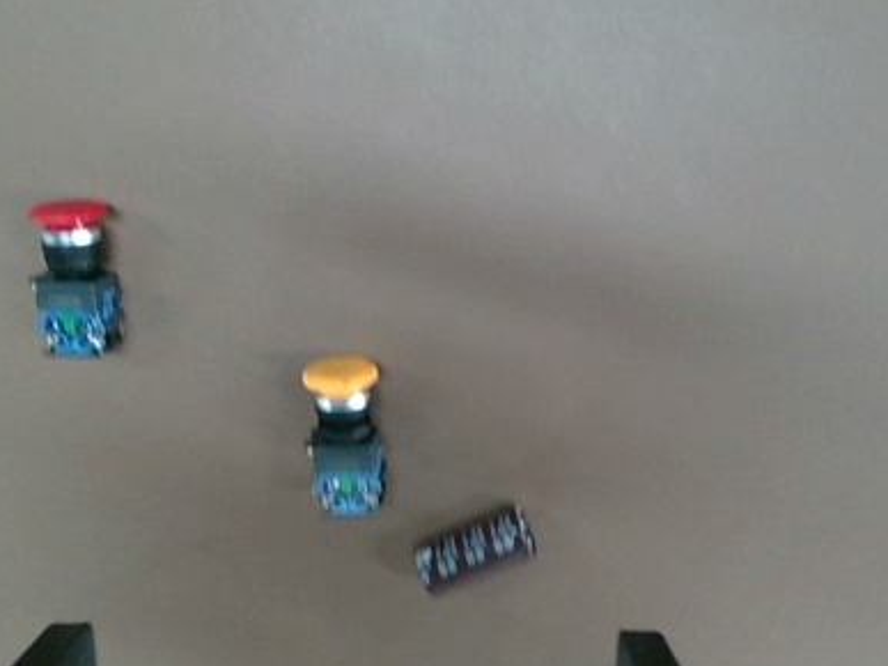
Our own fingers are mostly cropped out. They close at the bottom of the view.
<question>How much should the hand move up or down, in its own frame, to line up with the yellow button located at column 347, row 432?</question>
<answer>1.1 in down</answer>
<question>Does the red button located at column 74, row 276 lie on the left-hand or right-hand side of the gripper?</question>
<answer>left</answer>
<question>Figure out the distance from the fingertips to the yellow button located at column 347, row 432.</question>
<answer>11.8 in</answer>
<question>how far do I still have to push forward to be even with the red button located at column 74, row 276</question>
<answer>11.8 in</answer>
